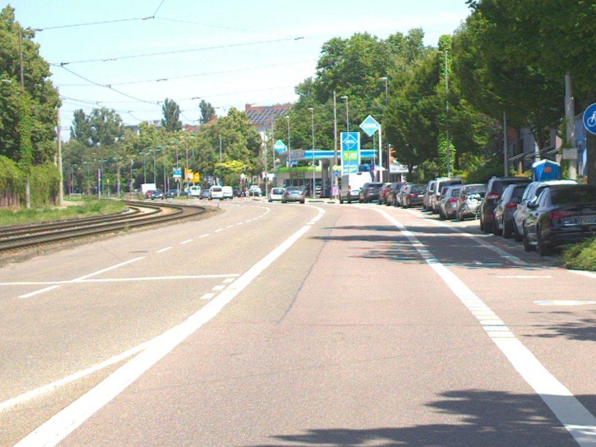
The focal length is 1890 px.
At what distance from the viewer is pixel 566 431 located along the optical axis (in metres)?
11.7

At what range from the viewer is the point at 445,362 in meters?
16.2

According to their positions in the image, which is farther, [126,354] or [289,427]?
[126,354]

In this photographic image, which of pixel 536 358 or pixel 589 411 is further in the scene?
pixel 536 358

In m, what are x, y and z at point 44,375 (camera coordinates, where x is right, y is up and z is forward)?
(-2.05, -1.23, 15.47)

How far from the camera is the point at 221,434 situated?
11.5 meters

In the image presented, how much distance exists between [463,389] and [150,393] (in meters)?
2.39

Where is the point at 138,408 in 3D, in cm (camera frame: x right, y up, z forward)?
(-108, -124, 1288)

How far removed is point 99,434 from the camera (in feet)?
37.8

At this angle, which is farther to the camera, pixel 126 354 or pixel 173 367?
pixel 126 354

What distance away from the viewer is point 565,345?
18088 mm

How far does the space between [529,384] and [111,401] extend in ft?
11.0

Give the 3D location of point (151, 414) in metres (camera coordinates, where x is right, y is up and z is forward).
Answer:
(-0.96, -1.24, 12.49)

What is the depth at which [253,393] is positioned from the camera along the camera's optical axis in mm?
13932

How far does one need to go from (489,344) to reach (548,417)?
18.7 feet

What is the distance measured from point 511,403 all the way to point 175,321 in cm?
830

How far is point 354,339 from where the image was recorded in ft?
60.9

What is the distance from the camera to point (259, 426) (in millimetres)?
11883

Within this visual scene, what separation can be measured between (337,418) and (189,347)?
5.57 meters

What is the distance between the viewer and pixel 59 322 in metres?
21.6

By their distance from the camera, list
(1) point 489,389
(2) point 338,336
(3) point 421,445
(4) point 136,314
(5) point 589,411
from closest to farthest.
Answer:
(3) point 421,445 → (5) point 589,411 → (1) point 489,389 → (2) point 338,336 → (4) point 136,314

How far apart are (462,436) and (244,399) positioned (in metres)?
2.39

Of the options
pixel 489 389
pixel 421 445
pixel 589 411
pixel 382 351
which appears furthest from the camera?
pixel 382 351
